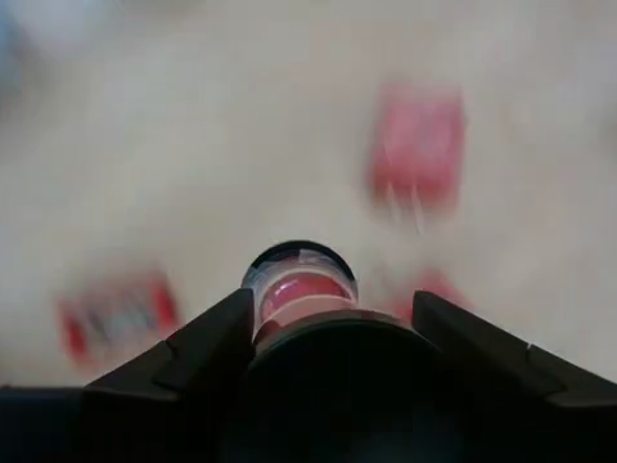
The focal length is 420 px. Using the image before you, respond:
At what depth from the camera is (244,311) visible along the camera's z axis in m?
0.090

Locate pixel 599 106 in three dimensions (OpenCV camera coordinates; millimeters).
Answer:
(177, -77, 259)

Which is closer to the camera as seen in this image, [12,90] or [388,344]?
[388,344]

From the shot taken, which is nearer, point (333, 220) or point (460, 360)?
point (460, 360)

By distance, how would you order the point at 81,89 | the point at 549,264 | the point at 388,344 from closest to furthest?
the point at 388,344 < the point at 549,264 < the point at 81,89

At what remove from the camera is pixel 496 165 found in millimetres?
255

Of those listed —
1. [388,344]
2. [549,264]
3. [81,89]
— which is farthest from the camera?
[81,89]

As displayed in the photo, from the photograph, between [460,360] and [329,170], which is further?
[329,170]

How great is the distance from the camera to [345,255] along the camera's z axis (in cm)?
24.8

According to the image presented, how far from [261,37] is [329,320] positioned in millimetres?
255

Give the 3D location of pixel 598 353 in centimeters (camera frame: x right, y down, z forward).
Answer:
(15.9, 6.7, 23.1)

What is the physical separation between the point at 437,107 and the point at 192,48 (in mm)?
167

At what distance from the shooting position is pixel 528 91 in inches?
10.35

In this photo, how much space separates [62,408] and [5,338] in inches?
10.72

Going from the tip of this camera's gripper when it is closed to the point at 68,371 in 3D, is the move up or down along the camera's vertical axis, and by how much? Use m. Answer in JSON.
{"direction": "down", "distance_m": 0.063}

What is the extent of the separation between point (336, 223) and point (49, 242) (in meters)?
0.180

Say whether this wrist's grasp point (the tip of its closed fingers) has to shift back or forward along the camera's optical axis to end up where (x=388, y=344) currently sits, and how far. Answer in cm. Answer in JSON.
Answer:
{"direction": "back", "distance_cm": 3.8}

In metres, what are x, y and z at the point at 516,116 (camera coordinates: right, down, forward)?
(0.128, -0.071, 0.260)

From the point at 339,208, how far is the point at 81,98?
0.189 meters

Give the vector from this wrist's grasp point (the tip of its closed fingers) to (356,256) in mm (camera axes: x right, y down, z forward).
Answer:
(22, -5, 138)

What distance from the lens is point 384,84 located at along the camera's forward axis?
0.268 metres

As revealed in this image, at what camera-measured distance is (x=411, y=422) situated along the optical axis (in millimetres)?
71

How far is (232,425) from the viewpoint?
0.068m

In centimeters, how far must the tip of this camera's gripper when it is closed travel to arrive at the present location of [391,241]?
14.6

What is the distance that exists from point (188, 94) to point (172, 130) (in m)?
0.027

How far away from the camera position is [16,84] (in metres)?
0.278

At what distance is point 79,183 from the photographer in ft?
0.860
